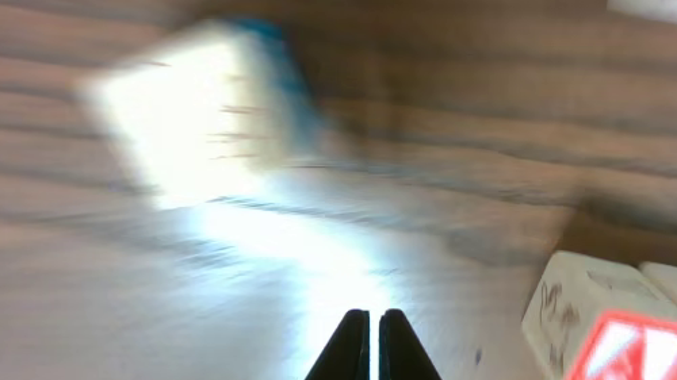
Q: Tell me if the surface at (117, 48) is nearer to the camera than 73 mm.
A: Nope.
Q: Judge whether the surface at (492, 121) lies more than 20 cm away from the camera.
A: Nope.
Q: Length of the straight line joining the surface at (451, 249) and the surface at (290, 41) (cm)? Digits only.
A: 7.4
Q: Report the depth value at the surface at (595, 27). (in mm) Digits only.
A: 104
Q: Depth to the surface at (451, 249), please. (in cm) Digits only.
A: 13.0
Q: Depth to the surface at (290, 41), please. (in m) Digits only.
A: 0.109
